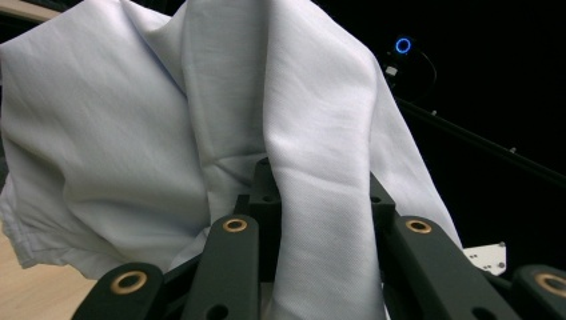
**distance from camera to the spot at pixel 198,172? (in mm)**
121 mm

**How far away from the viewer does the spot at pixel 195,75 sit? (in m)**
0.113 m

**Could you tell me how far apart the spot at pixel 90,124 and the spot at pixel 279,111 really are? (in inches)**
3.4 in

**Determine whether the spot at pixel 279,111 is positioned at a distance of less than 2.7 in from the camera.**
No

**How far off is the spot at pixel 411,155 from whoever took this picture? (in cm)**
11.1 cm

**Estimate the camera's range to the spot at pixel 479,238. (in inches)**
45.7 in

